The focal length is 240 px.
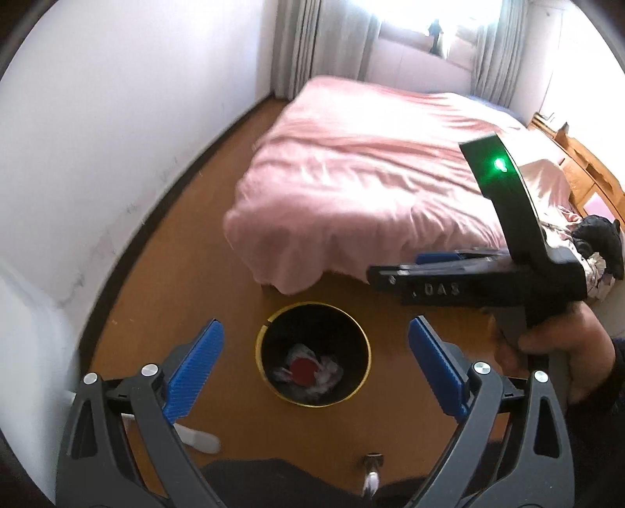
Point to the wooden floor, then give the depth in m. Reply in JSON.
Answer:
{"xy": [188, 274], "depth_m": 0.830}

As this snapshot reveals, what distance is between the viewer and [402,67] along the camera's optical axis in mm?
1927

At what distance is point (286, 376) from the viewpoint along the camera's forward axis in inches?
22.78

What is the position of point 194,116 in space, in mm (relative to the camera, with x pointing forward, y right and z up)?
(1055, -664, 762)

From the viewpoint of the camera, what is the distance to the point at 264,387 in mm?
619

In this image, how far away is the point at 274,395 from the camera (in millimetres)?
606

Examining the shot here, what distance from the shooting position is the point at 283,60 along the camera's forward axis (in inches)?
77.93

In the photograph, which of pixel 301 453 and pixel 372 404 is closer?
pixel 301 453

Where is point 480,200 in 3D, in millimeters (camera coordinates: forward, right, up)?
(677, 583, 185)

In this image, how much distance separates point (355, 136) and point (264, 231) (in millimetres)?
561

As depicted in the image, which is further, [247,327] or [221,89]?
[221,89]

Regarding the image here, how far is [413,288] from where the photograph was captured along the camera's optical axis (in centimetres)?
13.4

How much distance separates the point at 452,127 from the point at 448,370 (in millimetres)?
1723

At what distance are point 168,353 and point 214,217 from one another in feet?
2.114

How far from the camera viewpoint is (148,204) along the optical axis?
882 millimetres

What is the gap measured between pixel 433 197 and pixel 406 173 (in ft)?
0.440

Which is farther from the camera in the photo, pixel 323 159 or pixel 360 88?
pixel 360 88

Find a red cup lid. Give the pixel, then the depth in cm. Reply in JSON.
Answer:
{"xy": [304, 368], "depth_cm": 59.2}

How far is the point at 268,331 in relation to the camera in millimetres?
511

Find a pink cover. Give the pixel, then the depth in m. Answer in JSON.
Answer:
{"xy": [371, 176], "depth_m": 0.638}
